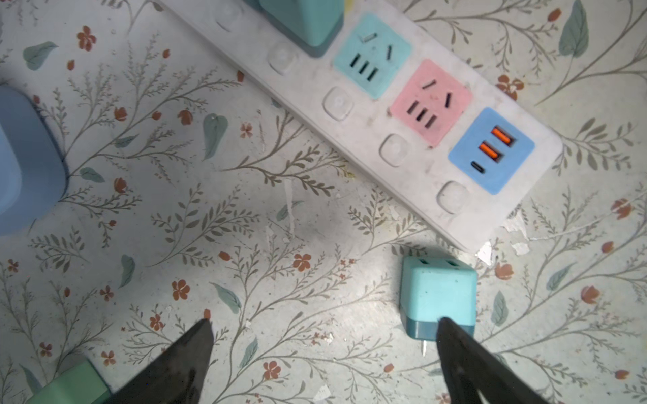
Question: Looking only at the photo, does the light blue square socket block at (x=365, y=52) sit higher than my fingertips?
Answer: yes

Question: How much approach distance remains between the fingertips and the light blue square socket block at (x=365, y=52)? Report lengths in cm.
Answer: 9.2

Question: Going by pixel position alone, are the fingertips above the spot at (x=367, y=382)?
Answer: yes

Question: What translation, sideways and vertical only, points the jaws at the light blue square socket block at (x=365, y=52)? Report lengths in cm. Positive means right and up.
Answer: [2.6, 10.1]

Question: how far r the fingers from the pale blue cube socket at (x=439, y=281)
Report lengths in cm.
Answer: 8.6

